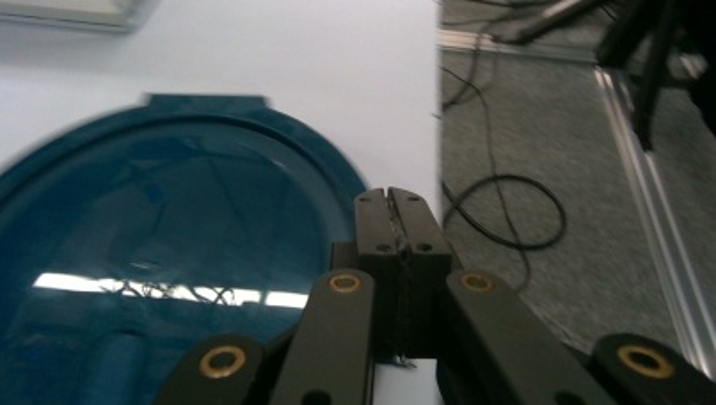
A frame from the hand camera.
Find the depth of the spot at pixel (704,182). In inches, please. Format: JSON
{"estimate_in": 44.1}
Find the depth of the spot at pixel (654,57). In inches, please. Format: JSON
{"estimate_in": 39.8}
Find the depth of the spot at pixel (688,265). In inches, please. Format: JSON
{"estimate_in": 38.8}
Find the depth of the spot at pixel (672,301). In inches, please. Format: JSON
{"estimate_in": 36.9}
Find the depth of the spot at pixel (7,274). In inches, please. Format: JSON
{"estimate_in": 6.8}
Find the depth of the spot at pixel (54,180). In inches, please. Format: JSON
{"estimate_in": 7.5}
